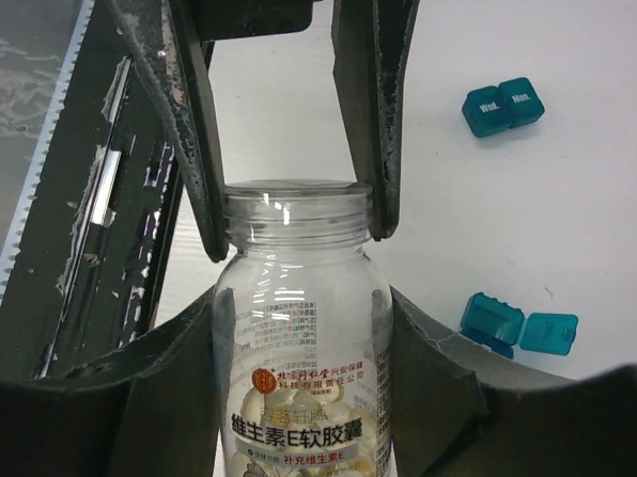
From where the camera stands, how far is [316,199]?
9.3 centimetres

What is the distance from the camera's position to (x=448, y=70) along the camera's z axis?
39.0 cm

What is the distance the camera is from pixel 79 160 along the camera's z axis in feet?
1.19

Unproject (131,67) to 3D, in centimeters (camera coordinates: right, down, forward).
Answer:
(-17.6, -16.1, 39.0)

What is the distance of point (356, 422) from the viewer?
0.10 m

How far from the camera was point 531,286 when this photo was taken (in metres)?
0.33

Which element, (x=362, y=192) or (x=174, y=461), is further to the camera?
(x=362, y=192)

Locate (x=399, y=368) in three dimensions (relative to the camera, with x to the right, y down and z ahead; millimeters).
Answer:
(21, 35, 111)

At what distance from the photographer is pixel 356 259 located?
0.343ft

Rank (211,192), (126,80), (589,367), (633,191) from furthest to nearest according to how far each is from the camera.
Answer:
(126,80) > (633,191) > (589,367) > (211,192)

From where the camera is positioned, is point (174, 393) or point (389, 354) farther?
point (389, 354)

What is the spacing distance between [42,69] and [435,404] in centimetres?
46.7

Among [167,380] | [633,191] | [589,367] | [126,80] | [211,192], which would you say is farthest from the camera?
[126,80]

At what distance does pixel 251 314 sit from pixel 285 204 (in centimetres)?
2.7

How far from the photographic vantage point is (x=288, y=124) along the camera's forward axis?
1.232 ft

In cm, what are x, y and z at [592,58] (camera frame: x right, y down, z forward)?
(25.6, -16.9, 39.3)

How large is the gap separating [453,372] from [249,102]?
0.35 m

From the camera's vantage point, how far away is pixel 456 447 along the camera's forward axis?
70mm

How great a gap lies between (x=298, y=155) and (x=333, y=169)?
0.03 metres

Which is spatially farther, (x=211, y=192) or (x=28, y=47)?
(x=28, y=47)

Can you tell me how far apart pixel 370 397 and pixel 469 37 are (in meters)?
0.40

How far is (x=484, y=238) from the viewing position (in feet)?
1.12

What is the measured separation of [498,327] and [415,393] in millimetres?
232
